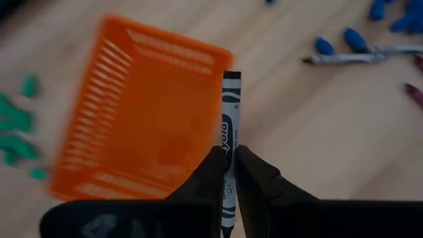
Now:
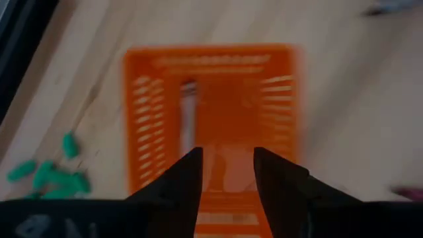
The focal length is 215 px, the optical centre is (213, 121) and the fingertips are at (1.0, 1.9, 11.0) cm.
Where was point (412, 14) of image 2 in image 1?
[342, 69]
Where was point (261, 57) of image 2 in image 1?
[210, 56]
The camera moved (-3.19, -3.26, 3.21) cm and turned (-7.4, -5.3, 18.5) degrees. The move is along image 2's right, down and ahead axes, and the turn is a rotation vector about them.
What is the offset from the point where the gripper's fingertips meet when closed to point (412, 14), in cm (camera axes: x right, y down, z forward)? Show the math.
In image 1: (342, 69)
Lens distortion: small
Corrected for the turn = (342, 69) rotated by (7.4, 5.3, -18.5) degrees = (347, -12)
Shift in x = 347 − 412 = -65 px
Pixels from centre = 347 − 213 = 134 px
Depth = (focal length × move right − pixels from centre × move ahead) / shift = (215 × (-3.19) − 134 × 3.21) / (-65) = (-685.85 − 430.14) / (-65) = -1115.99 / (-65) = 17.2 cm
Right of the camera ≈ 16.1 cm
Down from the camera ≈ -8.6 cm
From the fingertips = (right, down, depth) − fingertips = (16.1, -8.6, 17.2) − (1.0, 1.9, 11.0) = (15.1, -10.5, 6.2) cm
Between the fingers? no
